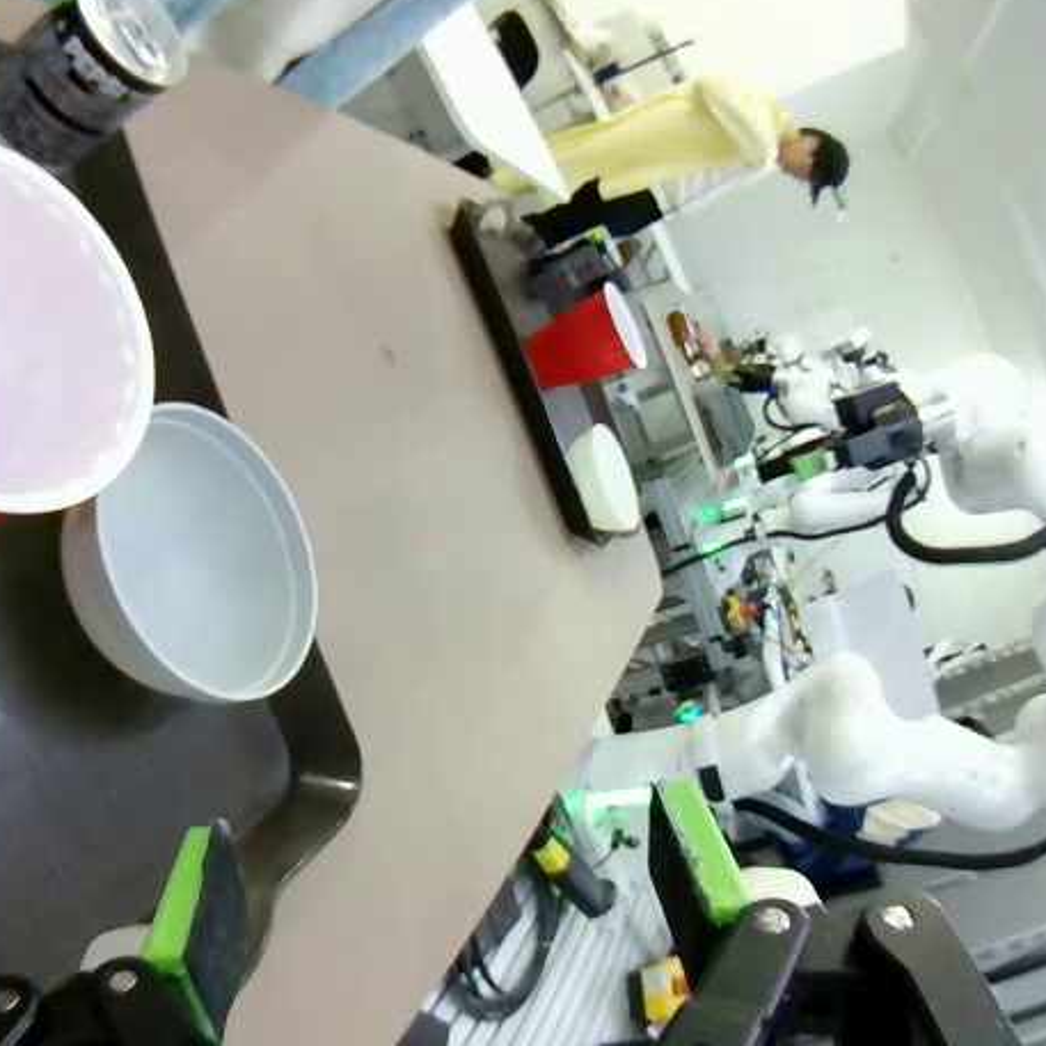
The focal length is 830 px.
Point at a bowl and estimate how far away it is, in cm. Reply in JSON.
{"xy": [188, 559], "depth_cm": 33.6}
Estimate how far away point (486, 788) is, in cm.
51.8
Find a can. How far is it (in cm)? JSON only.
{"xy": [106, 49], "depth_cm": 21.6}
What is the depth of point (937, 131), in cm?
298.4
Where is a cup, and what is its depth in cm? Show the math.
Pixel: (596, 342)
Endpoints: (571, 309), (596, 380)
Size in pixels = sqrt((596 - 571)**2 + (380 - 309)**2) = 75 px
Physical size ~ 8.3 cm
Depth = focal length * physical size / size in pixels = 830 * 8.3 / 75 = 91.9 cm
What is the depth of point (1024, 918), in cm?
242.7
